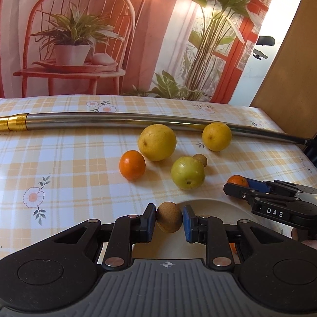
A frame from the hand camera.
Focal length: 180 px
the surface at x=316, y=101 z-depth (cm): 48.1
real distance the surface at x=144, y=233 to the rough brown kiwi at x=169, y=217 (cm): 3.9
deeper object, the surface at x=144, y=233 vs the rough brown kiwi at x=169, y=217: rough brown kiwi at x=169, y=217
